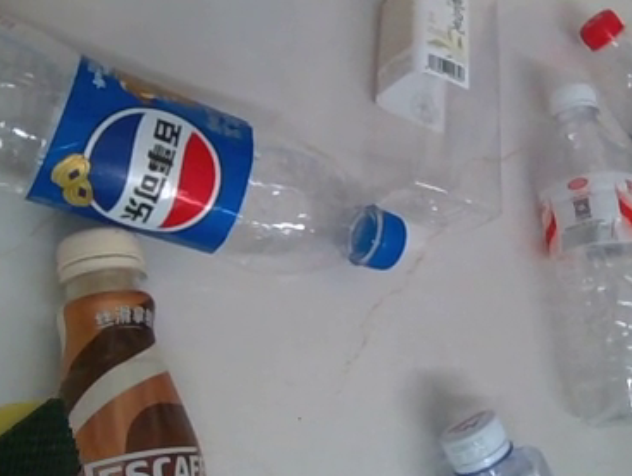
**Find the distance between the surface at (317,300) and the camera. Give it in mm. Digits only.**
352

**Given the Nescafe bottle at (135,444) and the surface at (173,235), return the one closer to the camera.**
Nescafe bottle at (135,444)

**For this image, is the camera closer to the surface at (517,226) or not, when compared with the Pepsi bottle at (152,157)? True or false?**
false

**In this photo, does the surface at (591,445) lie less than 530 millimeters from the point the shot was taken from? True or false?**
true

**From the camera, how far is the surface at (582,50) (mm)? Digits only.**
540

**Need depth of the surface at (164,263) from the camera. Give it in mm. Digits only.**
317

**Distance of the surface at (436,187) from the lens (mm)? Digits only.**
360

